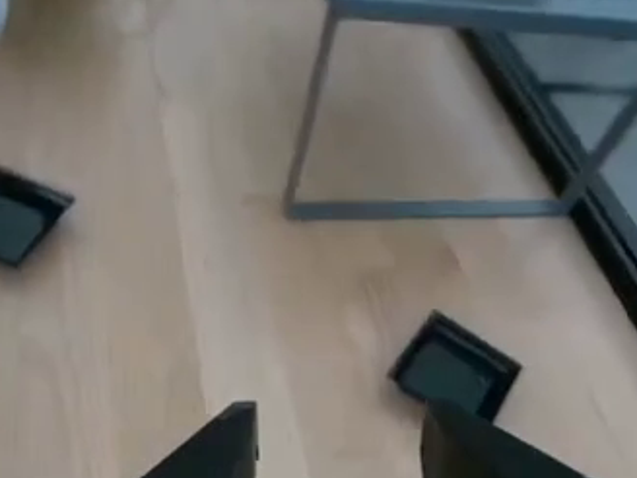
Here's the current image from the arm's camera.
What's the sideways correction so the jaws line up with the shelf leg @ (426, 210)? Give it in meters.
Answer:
0.100 meters to the right
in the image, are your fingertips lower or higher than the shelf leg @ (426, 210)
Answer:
lower
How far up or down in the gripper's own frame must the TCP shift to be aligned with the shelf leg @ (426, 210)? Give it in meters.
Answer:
0.032 meters down
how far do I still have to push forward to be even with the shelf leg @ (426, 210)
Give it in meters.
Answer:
0.360 meters
